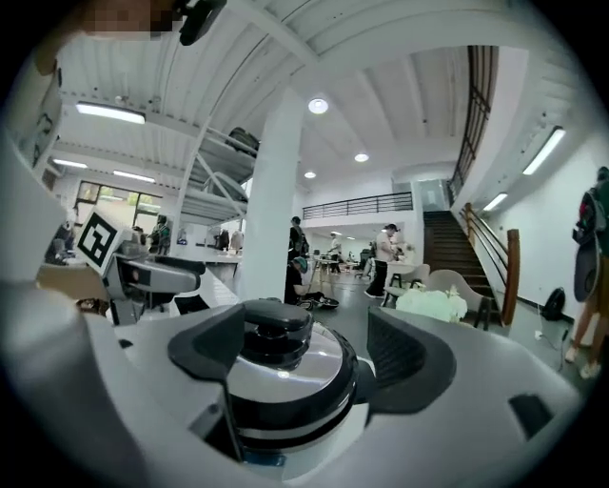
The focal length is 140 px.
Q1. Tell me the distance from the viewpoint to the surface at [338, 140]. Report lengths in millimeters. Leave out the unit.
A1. 5497

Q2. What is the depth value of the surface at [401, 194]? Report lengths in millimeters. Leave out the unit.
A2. 5070

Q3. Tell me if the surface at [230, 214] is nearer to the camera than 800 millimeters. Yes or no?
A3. No

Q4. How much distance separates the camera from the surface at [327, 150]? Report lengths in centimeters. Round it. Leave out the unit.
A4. 617

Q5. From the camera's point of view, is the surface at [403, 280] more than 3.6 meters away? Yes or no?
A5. No

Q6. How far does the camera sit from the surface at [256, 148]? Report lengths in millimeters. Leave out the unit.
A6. 1058

